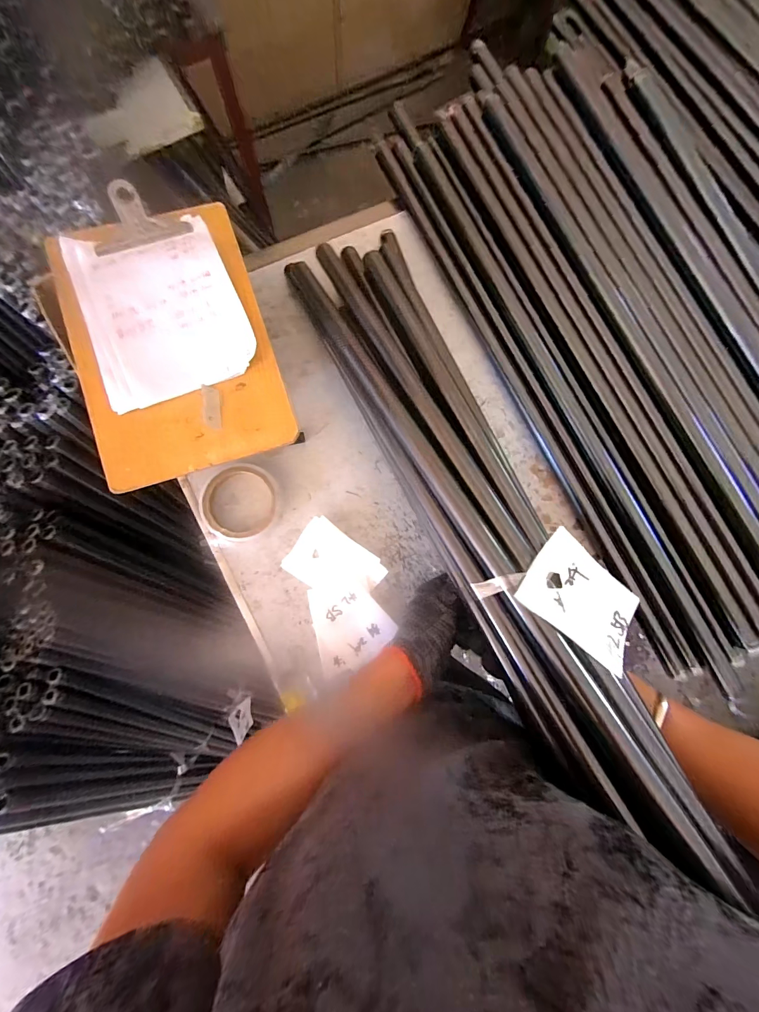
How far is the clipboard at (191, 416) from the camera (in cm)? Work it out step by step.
Opposite edges: (165, 215), (235, 461)
Physical size ≈ 26.5 cm
Apparent size = √((235 - 165)² + (461 - 215)²) = 256 px
Focal length ≈ 370 px
Distance from the camera = focal length · physical size / apparent size = 370 · 26.5 / 256 = 38.3 cm
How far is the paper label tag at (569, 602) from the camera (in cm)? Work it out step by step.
Opposite edges: (515, 591), (623, 674)
Physical size ≈ 11.3 cm
Apparent size = √((623 - 515)² + (674 - 591)²) = 136 px
Distance from the camera = focal length · physical size / apparent size = 370 · 11.3 / 136 = 30.7 cm
